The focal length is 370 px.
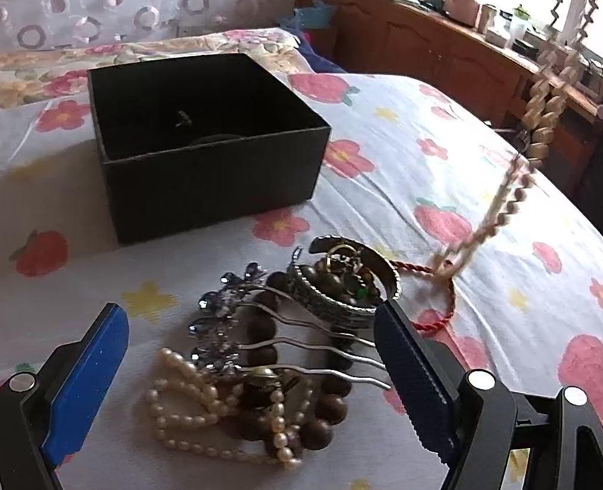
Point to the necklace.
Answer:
(545, 96)

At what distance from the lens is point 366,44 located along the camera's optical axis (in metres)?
1.630

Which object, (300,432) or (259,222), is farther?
(259,222)

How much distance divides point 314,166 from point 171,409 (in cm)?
15.6

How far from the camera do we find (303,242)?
0.218m

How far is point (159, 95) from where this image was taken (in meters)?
0.249

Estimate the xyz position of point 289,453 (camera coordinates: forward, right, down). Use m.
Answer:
(0.119, -0.002, 0.076)

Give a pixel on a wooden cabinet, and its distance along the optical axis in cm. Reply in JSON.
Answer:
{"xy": [461, 54], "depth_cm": 123.0}

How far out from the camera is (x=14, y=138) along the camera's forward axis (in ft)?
0.751

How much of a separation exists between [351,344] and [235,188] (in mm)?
104

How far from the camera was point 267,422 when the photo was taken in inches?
5.05

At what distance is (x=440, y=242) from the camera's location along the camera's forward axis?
0.797 feet

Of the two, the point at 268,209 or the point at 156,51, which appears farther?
the point at 156,51

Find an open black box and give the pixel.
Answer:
[205, 143]

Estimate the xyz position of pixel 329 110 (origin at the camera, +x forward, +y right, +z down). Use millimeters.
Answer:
(345, 30, -131)

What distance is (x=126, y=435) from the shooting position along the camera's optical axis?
124 mm

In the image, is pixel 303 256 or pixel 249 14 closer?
pixel 303 256

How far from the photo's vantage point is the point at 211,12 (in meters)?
1.741

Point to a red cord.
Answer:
(438, 298)

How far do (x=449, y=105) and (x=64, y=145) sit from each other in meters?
0.445

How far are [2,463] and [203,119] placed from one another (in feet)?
0.917
